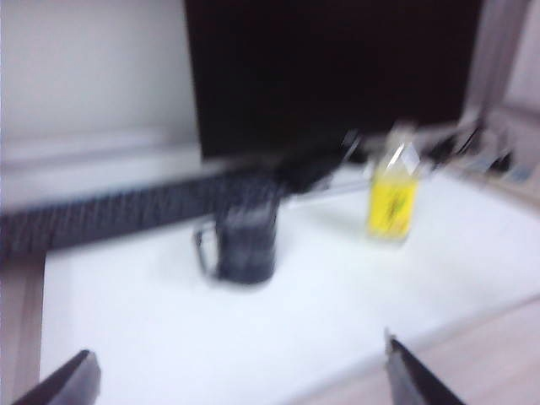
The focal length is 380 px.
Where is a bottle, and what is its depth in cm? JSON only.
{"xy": [394, 183], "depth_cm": 49.0}
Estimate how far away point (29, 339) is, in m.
0.448
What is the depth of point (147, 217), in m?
0.565
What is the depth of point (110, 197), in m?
0.613
